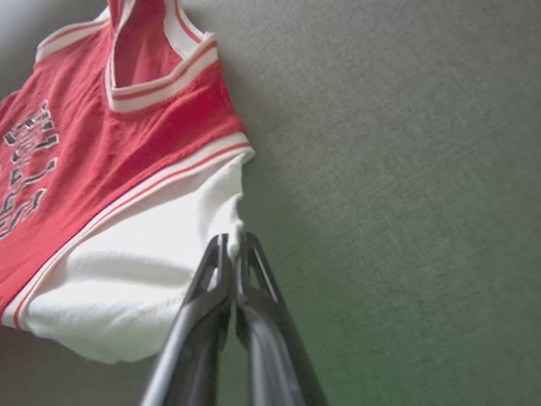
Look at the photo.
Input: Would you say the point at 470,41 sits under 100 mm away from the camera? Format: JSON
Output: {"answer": false}
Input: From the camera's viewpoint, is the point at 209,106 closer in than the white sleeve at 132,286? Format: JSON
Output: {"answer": false}
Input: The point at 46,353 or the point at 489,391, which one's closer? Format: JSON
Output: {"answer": "point at 489,391"}
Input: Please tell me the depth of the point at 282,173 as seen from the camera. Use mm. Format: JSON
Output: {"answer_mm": 205}
